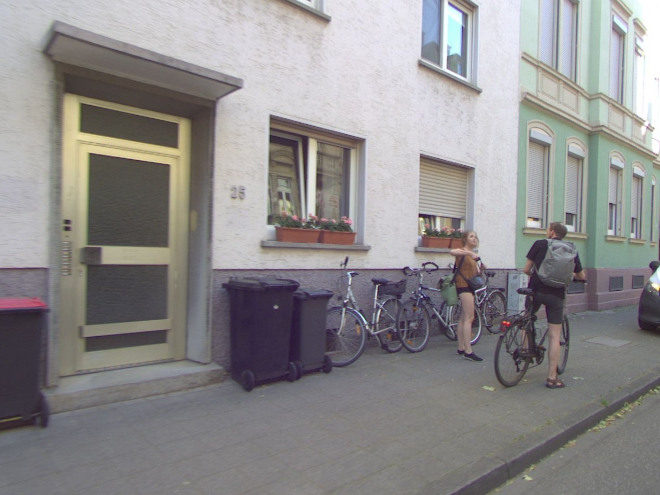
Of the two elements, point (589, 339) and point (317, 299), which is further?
point (589, 339)

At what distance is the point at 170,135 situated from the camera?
4.80 meters

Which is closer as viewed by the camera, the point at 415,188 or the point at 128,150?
the point at 128,150

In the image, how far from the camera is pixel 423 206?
7.53 meters

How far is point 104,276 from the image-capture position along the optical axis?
4.40 metres

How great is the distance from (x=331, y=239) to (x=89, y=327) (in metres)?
2.92

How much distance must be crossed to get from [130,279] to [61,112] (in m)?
1.57

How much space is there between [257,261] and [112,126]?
1.96 metres

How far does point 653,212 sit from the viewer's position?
571 inches

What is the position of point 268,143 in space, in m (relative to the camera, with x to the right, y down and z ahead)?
(-0.70, -1.14, 5.32)

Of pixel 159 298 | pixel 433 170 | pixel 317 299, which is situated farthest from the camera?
pixel 433 170

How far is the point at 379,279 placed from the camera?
627 cm

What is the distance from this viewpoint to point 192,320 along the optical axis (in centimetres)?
487

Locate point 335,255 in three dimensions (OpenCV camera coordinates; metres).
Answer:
(0.07, 0.10, 6.04)

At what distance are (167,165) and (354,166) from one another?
107 inches

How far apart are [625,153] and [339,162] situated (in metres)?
9.90

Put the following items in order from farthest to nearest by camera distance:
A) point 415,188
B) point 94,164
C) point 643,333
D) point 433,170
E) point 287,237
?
point 643,333, point 433,170, point 415,188, point 287,237, point 94,164

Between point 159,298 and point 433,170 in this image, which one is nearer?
point 159,298

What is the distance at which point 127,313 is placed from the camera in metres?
4.51

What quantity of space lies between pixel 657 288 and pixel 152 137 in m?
9.02

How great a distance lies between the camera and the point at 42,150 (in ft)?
12.5

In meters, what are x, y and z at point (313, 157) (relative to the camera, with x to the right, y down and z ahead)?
(-0.21, -1.11, 5.98)

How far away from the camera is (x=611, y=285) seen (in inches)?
474
